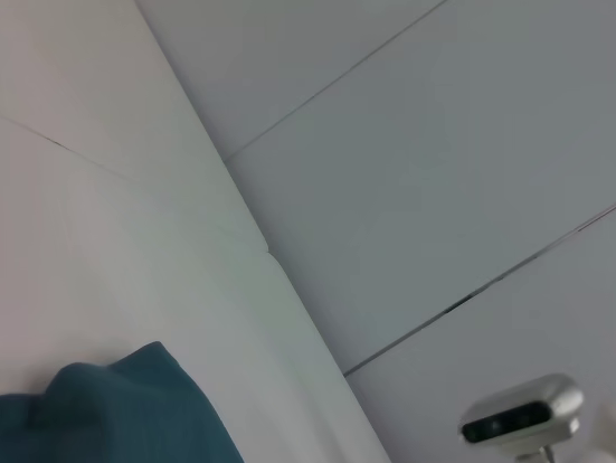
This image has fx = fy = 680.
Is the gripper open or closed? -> No gripper fingers are clearly visible, so it can't be told.
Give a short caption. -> Tilted view of pale, plain surfaces
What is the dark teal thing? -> a piece of fabric
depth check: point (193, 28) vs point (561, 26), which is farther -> point (193, 28)
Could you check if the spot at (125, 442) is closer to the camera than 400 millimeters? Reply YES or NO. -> YES.
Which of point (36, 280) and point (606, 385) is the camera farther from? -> point (606, 385)
